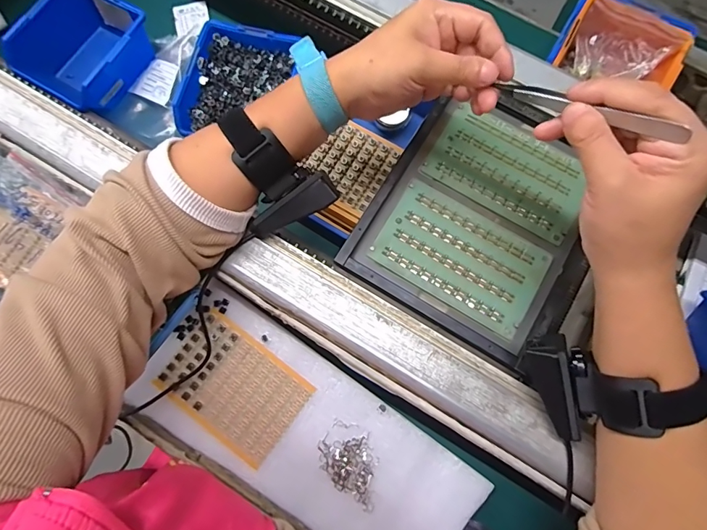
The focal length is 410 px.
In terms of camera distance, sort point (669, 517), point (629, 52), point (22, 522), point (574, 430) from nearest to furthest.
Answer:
point (22, 522)
point (669, 517)
point (574, 430)
point (629, 52)

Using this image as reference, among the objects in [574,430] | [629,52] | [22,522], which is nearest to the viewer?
[22,522]

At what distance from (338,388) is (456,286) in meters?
0.140

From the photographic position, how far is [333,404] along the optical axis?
373 mm

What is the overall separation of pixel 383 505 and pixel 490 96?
33.6 cm

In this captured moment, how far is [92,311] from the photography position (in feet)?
0.866

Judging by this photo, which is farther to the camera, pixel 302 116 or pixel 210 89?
pixel 210 89

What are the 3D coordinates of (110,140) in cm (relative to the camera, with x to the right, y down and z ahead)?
(-22.4, -11.5, 38.1)

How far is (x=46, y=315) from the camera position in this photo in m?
0.250

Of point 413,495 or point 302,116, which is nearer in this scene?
point 302,116

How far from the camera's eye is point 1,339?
0.787ft

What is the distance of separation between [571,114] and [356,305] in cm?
19.6

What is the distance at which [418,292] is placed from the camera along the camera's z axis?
0.350 meters

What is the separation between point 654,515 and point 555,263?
18.6cm

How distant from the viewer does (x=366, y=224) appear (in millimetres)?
356

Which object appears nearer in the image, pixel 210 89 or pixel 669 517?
pixel 669 517

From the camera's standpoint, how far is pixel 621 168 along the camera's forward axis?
0.210 m

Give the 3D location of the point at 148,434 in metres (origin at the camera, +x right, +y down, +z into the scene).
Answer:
(-0.181, 0.149, 0.366)

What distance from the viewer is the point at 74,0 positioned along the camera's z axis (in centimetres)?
49.8

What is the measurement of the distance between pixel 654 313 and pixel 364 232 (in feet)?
0.685

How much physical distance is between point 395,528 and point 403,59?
0.366 meters

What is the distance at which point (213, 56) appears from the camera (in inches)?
18.68

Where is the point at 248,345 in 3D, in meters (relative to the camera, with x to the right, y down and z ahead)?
(-0.097, 0.074, 0.384)
